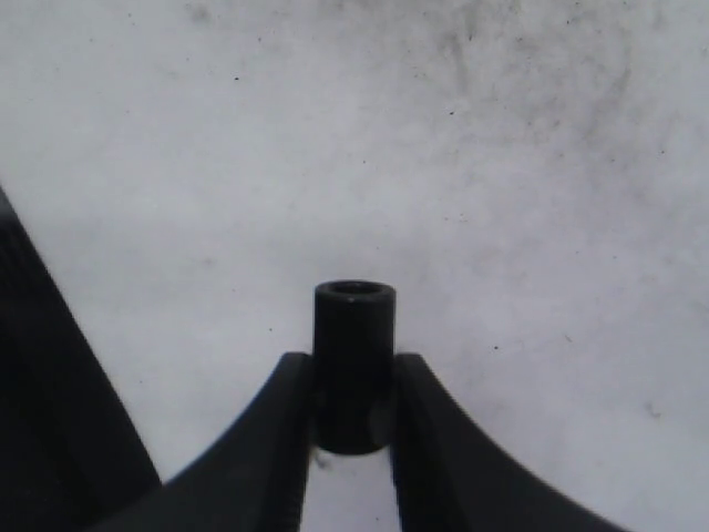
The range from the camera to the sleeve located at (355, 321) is 11.0 centimetres.
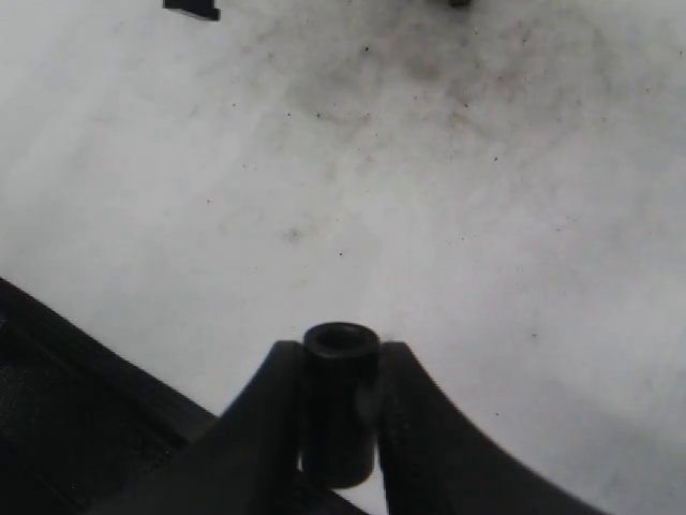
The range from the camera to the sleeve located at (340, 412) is 10.7 centimetres.
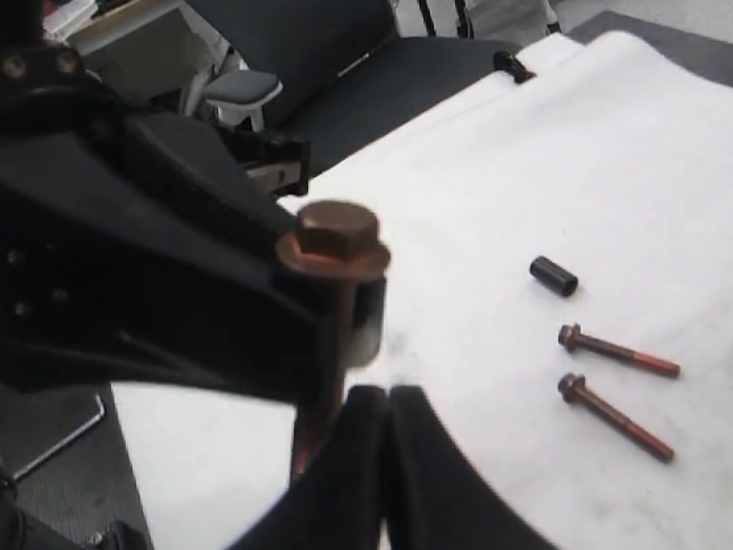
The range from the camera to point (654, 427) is 37.4 centimetres.
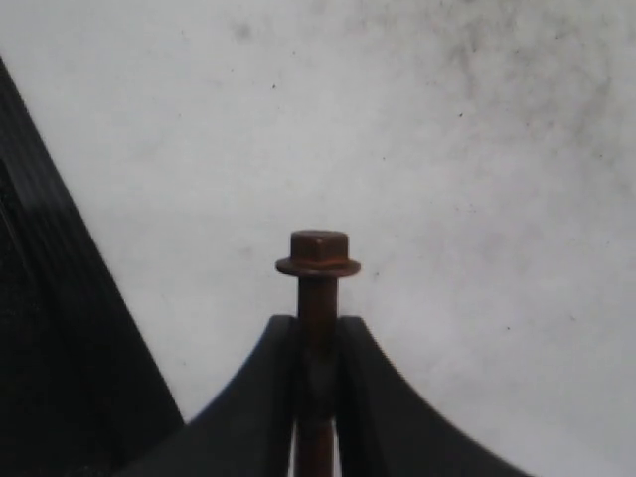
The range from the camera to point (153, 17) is 26.9 centimetres.
